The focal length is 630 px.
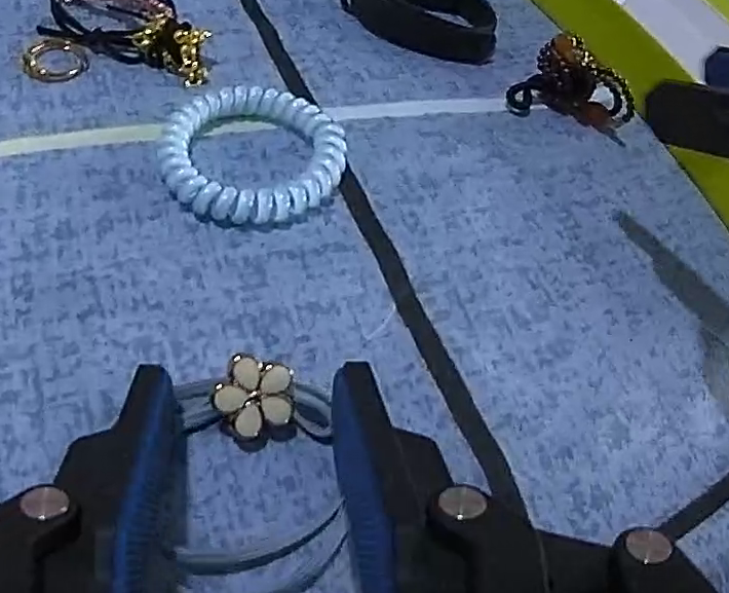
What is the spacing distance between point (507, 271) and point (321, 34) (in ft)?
0.384

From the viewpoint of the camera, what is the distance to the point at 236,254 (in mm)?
155

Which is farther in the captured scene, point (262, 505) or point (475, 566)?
point (262, 505)

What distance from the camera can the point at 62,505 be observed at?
0.071m

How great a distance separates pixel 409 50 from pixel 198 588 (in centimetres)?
20.1

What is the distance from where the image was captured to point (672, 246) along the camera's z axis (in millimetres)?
204

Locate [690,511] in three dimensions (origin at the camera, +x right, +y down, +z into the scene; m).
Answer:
(0.085, 0.056, 0.140)

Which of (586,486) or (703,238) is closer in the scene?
(586,486)

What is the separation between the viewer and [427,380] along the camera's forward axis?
0.484 ft

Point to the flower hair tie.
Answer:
(255, 397)

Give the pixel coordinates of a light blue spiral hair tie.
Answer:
[255,171]

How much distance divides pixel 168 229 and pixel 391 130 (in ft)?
0.270

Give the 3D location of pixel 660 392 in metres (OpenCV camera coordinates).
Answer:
(0.085, 0.029, 0.164)

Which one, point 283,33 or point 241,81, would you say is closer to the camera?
point 241,81

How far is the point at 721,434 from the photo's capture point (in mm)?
161

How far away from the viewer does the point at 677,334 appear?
0.179 meters

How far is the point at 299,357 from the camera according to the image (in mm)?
143

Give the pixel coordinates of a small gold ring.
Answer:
(54, 63)

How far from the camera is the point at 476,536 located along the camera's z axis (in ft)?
0.249

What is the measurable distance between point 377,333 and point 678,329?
3.93 inches
